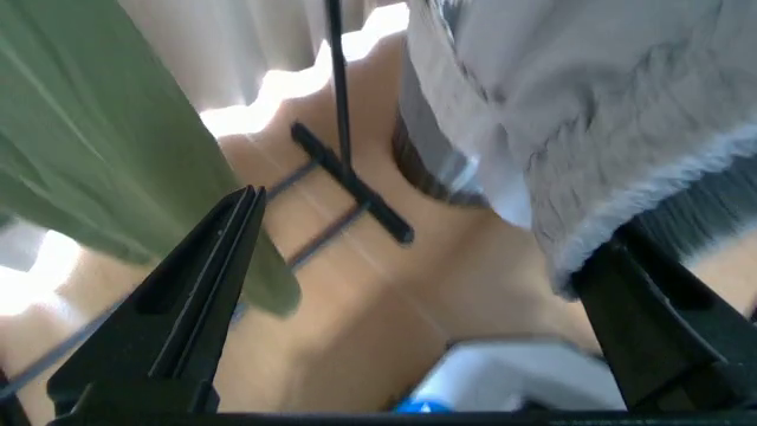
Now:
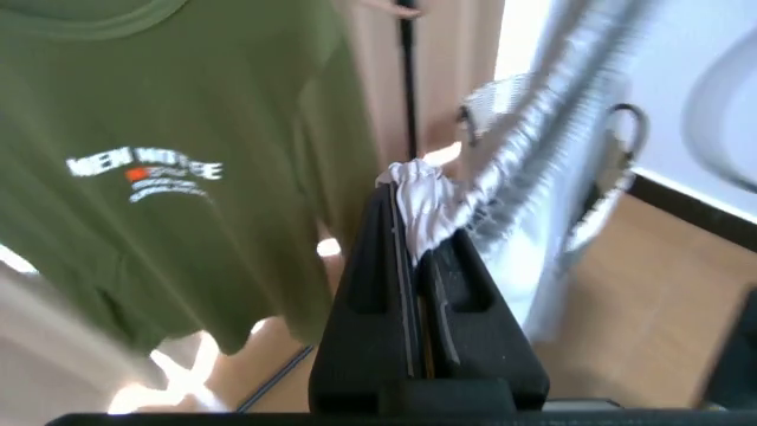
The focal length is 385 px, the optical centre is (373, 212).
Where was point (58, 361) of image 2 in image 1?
out of view
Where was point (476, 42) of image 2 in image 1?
out of view
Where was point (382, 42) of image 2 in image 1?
out of view
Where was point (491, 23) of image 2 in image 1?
out of view
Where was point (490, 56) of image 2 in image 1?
out of view
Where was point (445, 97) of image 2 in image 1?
out of view
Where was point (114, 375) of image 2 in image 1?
out of view
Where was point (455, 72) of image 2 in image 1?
out of view
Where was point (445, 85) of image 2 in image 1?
out of view
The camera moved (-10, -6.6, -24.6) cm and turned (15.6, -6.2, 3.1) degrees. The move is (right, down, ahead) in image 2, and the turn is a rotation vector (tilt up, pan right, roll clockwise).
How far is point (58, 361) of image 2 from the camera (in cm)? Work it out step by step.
Same point in image 1: out of view, so can't triangulate
Depth by eye ≈ 70.2 cm
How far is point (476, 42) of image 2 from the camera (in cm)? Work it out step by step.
Same point in image 1: out of view, so can't triangulate
Depth by eye ≈ 100.6 cm
